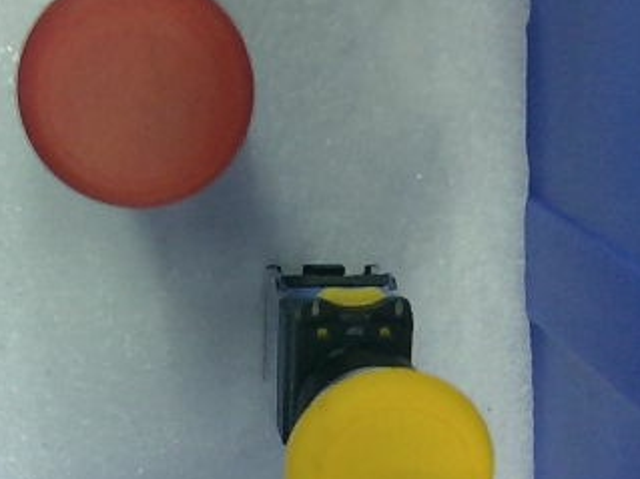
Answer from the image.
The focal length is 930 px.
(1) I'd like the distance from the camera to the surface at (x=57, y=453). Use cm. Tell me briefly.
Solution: The surface at (x=57, y=453) is at a depth of 24 cm.
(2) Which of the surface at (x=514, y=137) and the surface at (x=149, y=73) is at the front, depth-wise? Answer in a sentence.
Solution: Between the surface at (x=514, y=137) and the surface at (x=149, y=73), the one closer to the camera is the surface at (x=149, y=73).
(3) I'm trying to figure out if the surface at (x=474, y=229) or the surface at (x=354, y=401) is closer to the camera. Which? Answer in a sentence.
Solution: Comparing the surface at (x=474, y=229) with the surface at (x=354, y=401), the nearer to the camera is the surface at (x=354, y=401).
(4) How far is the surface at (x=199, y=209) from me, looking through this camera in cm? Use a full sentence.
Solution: The distance from the camera to the surface at (x=199, y=209) comes out to 23 cm.
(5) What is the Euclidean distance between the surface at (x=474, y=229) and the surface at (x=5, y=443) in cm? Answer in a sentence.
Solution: The estimated distance from the surface at (x=5, y=443) to the surface at (x=474, y=229) is 13 cm.
